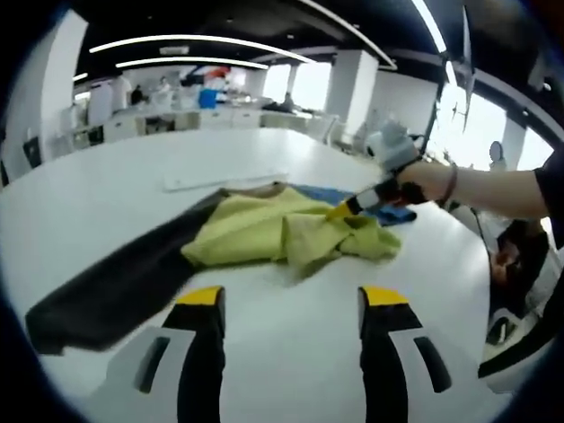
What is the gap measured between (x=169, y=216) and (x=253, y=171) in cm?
25.4

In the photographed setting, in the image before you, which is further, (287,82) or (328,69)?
(287,82)

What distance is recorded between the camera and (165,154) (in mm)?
490

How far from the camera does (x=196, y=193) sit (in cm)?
33.5

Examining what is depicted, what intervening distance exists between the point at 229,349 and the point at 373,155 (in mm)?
314

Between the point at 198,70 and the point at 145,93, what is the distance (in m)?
1.731

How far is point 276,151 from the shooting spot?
2.173 ft

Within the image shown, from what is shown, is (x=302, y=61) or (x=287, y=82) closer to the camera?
(x=302, y=61)

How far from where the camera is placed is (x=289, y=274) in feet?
0.714

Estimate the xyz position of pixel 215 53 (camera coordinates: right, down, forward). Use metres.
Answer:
(-2.090, -4.807, 4.073)

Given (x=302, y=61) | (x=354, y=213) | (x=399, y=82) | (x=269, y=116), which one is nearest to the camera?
(x=354, y=213)

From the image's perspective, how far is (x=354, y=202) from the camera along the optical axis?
270mm

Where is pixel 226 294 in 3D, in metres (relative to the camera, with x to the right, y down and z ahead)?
(-0.058, 0.085, 0.179)

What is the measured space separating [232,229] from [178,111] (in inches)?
84.04

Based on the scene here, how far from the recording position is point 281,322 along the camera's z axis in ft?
0.530

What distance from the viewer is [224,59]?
4.314m

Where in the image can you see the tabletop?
(292, 374)

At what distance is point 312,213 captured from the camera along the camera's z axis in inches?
12.89
